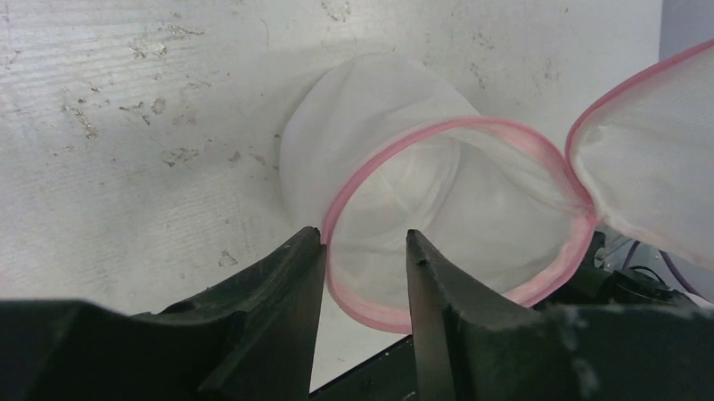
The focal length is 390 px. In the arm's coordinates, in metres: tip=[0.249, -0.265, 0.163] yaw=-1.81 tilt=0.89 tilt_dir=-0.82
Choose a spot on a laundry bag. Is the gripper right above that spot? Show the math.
Laundry bag: at (646, 153)
Where the gripper would land: (251, 183)
Error right in the picture: about 0.133 m
Error up in the picture: about 0.030 m
Picture right, in the arm's axes = (cos(yaw), sin(yaw)) = (cos(-1.81), sin(-1.81)) = (-0.237, -0.972)
Picture up, in the arm's axes = (-sin(yaw), cos(yaw)) = (0.972, -0.237)
Move = error right * picture right + error up * picture up = 0.133 * (-0.237, -0.972) + 0.030 * (0.972, -0.237) = (-0.002, -0.136) m
Goal = tip + move = (0.249, -0.265) + (-0.002, -0.136) = (0.247, -0.401) m
Distance to move = sqrt((-0.002)^2 + (-0.136)^2) = 0.136 m
Lined up (within 0.02 m)? 0.136 >= 0.02, so no
